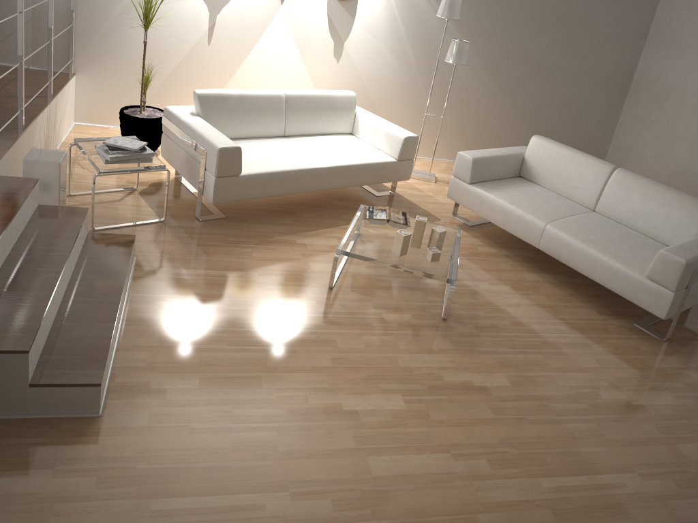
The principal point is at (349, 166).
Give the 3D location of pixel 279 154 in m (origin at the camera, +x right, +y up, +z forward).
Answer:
(-0.50, 0.09, 4.30)

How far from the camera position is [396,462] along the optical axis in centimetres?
237

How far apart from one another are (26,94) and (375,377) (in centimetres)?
332

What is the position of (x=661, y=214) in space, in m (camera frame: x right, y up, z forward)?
(2.11, -0.32, 4.03)

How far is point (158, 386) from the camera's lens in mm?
2517

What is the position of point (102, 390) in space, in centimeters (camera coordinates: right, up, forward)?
(-97, -88, 234)

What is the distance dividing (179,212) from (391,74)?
8.55 ft

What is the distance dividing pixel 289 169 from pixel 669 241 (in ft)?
8.51

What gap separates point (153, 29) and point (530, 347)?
12.9 feet

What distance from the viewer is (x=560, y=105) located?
629 centimetres

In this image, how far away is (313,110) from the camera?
4.84m

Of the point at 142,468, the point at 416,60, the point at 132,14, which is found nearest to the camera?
the point at 142,468

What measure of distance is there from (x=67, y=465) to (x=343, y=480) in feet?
3.23

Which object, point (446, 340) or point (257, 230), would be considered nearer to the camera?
point (446, 340)

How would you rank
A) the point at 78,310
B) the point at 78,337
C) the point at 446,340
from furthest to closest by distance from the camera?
the point at 446,340
the point at 78,310
the point at 78,337

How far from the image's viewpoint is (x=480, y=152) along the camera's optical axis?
462cm

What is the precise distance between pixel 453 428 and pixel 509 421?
29cm

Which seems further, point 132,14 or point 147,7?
point 132,14

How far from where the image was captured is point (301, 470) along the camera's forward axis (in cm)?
225

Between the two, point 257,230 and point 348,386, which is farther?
point 257,230

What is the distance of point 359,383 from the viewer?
2.76 meters

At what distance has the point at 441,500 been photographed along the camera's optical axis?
7.32 feet

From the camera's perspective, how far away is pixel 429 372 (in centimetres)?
292
